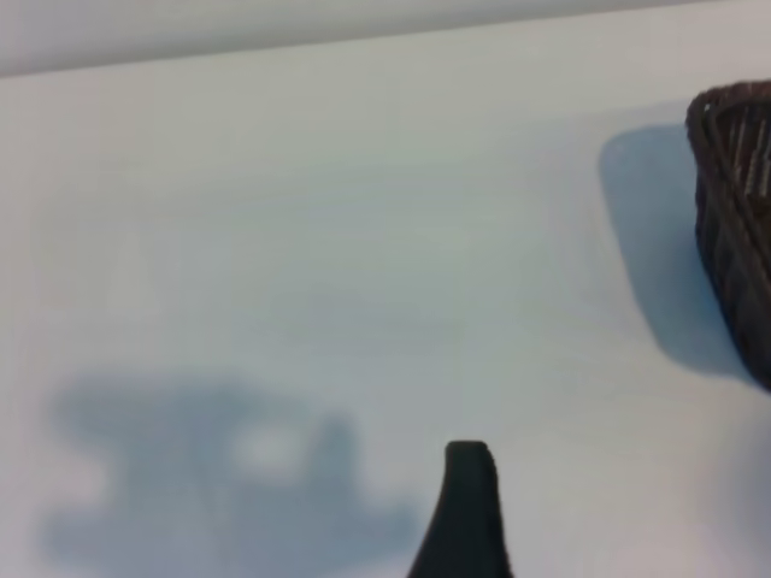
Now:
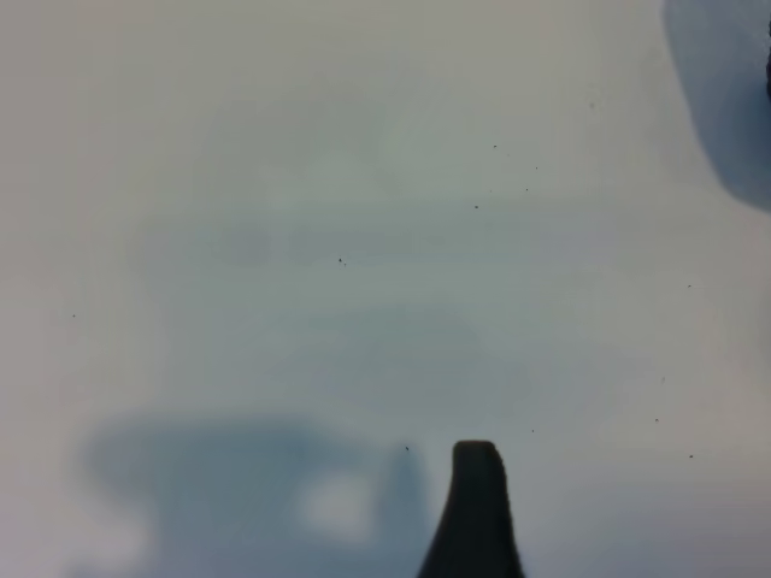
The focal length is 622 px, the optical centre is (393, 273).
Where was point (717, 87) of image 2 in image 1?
[651, 241]
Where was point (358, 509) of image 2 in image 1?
out of view
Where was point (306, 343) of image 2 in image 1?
[285, 543]
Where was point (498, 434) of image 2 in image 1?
out of view
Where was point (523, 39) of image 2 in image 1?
[472, 197]
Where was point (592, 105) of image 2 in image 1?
[537, 266]
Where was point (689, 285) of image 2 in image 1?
[632, 455]
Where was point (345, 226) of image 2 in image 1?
[315, 413]
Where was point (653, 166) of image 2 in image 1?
[596, 330]
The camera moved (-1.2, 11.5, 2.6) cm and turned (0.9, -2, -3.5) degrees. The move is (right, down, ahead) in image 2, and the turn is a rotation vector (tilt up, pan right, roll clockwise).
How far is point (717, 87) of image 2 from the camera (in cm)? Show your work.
Match in image 1: (651, 241)
Lens distortion: small
Without the rotation = (651, 241) rotated by (-0.9, 2, 3.5) degrees = (678, 267)
Shift in y = 267 - 87 = 180 px
Pixels from centre = 267 - 273 = -6 px
Depth = (focal length * move down - pixels from centre * move ahead) / shift = (622 * 11.5 - (-6) * 2.6) / 180 = (7153 - (-15.6)) / 180 = 7168.6 / 180 = 39.8 cm
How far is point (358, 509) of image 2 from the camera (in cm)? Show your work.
Match in image 1: out of view, so can't triangulate
Depth ≈ 28.3 cm
